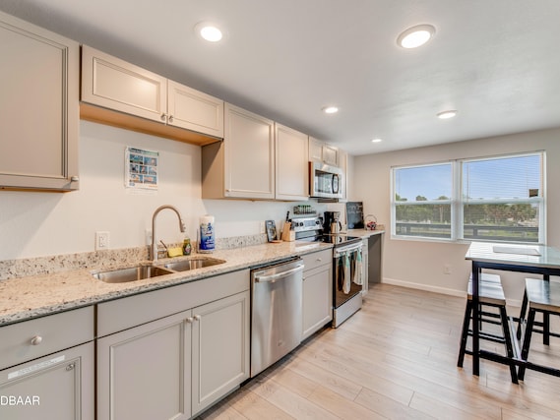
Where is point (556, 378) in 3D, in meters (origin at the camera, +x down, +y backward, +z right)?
(1.31, -2.02, 2.15)

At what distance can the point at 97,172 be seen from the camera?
1687mm

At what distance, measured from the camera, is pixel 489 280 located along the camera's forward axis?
2619mm

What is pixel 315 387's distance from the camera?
6.19 feet

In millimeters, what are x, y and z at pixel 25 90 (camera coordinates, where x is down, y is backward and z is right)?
(-571, -1191, -1214)

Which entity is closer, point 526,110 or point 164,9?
point 164,9

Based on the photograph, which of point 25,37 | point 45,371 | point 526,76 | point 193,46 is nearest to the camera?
point 45,371

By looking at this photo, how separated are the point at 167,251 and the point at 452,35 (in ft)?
7.80

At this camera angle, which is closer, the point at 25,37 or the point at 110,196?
the point at 25,37

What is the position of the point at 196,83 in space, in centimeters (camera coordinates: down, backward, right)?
(-101, -203, -67)

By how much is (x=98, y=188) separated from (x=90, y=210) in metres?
0.15

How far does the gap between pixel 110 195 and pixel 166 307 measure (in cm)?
93

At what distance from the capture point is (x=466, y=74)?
6.33 ft

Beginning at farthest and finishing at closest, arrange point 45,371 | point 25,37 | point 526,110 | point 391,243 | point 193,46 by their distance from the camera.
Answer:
point 391,243 > point 526,110 > point 193,46 > point 25,37 > point 45,371

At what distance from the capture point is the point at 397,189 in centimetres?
444

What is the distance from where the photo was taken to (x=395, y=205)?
14.6 ft

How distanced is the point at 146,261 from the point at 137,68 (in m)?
1.29

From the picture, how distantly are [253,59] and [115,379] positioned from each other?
6.50ft

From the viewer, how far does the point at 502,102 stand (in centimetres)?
245

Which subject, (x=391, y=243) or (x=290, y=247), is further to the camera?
(x=391, y=243)

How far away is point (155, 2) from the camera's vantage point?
1231 mm

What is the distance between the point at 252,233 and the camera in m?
2.78

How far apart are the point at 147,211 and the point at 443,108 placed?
2.92 m
